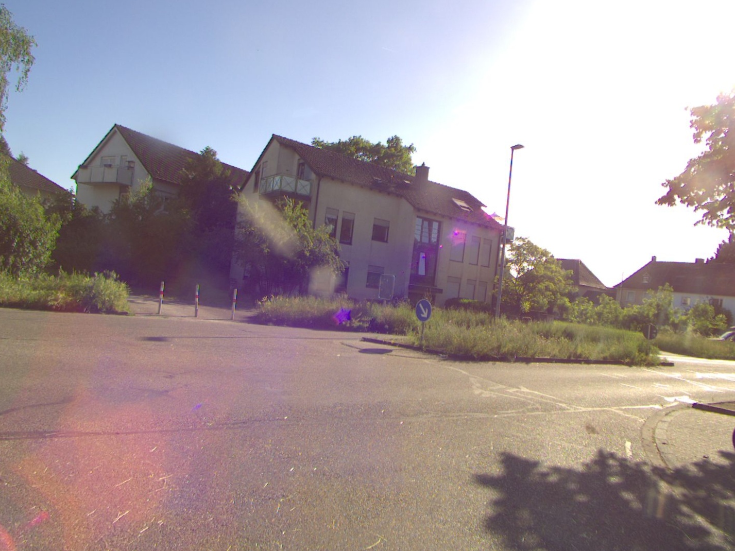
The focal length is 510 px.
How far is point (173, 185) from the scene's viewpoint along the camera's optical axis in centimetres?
3831

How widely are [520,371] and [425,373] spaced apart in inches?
130

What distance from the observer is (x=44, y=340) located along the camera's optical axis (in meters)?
8.37

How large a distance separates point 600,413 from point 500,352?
5.49 m

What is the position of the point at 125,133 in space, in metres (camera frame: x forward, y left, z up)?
(39.39, 18.29, 10.35)

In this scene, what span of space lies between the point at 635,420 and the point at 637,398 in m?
2.81

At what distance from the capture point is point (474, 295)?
33.9 m

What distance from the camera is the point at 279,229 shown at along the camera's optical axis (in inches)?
929

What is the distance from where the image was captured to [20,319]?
36.3 ft

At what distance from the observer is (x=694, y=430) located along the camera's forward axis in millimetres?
7804

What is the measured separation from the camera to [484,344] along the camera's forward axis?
13402mm

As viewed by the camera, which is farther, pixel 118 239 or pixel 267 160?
pixel 267 160

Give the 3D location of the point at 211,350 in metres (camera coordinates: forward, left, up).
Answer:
(9.29, 2.82, -1.32)

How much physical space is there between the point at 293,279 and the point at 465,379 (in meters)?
15.4

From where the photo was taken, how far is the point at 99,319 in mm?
12721

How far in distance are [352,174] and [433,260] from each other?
7308 millimetres

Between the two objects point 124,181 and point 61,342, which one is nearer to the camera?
point 61,342

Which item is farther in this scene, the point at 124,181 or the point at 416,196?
the point at 124,181

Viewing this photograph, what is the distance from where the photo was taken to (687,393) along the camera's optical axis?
39.5 ft

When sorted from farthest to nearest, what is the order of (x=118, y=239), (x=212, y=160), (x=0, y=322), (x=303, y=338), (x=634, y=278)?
(x=634, y=278) → (x=212, y=160) → (x=118, y=239) → (x=303, y=338) → (x=0, y=322)

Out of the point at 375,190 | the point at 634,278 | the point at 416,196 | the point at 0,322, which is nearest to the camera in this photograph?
the point at 0,322

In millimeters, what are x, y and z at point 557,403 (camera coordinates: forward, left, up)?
(8570, -3256, -2123)

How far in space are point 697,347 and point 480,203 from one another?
17.3 meters
